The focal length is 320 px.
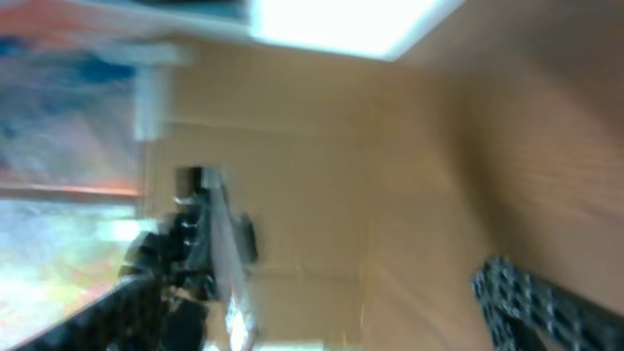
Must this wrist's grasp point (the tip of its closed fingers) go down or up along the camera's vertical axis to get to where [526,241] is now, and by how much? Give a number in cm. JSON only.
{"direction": "down", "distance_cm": 4.3}

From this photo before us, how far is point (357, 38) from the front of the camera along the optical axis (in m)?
0.776

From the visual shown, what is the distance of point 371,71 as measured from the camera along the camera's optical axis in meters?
0.870

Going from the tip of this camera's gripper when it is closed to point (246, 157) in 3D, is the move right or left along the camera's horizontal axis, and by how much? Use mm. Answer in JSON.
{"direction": "left", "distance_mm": 161}

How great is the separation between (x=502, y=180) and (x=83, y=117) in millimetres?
860

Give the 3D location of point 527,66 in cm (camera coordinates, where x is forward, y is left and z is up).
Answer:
(37.1, -25.9, 12.7)

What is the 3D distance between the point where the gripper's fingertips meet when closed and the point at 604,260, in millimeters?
325

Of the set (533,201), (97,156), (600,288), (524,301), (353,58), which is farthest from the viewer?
(353,58)

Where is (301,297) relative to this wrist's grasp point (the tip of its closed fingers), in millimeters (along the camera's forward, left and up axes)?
(762, 20, -301)

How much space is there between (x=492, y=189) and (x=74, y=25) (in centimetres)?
92.3

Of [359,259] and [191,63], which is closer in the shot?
[191,63]

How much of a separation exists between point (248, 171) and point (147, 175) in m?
0.243

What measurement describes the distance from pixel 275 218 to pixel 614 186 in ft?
2.206

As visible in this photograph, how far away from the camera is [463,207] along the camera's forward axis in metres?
0.474

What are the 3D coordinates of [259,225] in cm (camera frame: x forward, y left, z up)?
(82.8, 12.9, -13.5)

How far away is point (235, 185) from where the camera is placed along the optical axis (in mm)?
812

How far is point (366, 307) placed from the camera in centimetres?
84.7

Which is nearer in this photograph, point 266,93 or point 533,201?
point 533,201

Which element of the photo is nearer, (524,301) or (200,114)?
(524,301)

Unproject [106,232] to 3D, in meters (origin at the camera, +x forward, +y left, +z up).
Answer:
(0.762, 0.492, -0.142)

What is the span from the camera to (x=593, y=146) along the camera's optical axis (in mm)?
294

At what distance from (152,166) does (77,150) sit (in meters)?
0.170

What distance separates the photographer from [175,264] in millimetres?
325

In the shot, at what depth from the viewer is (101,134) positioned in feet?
2.453

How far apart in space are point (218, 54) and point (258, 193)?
367 millimetres

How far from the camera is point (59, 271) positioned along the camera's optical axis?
74.9cm

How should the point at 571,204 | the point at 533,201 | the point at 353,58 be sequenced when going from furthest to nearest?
the point at 353,58 > the point at 533,201 > the point at 571,204
